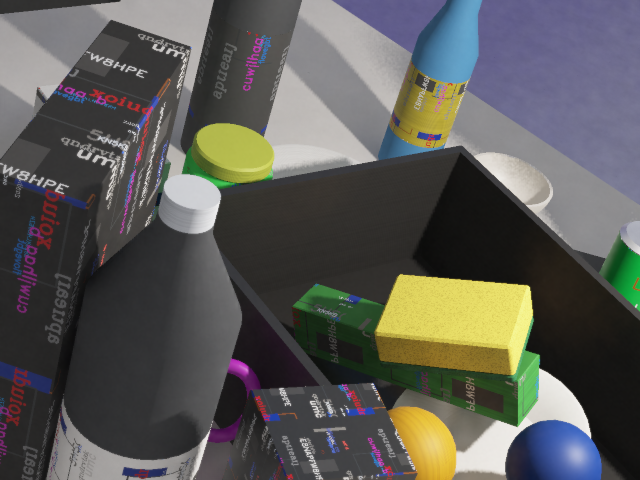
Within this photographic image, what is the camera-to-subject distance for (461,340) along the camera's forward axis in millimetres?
971

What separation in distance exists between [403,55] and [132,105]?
2.673 ft

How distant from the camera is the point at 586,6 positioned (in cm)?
370.5

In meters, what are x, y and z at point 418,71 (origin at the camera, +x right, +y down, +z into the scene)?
(0.093, -0.160, 1.306)

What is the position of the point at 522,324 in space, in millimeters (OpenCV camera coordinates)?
(145, 60, 987)

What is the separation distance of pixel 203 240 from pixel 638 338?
47.1 centimetres

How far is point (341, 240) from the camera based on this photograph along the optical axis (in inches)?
46.37

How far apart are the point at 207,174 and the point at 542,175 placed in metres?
0.401

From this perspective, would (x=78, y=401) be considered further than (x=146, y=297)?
Yes

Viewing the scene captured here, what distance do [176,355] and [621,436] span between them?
0.499 m

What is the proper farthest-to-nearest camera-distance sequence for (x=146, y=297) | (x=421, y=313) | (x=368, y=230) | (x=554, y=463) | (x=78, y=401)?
1. (x=368, y=230)
2. (x=421, y=313)
3. (x=554, y=463)
4. (x=78, y=401)
5. (x=146, y=297)

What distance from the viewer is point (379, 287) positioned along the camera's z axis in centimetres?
121.0

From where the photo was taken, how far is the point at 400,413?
96.3 centimetres

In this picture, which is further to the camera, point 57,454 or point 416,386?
point 416,386

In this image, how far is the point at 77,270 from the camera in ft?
2.421

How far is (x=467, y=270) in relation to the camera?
1.215 m

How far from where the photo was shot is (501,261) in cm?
117.8
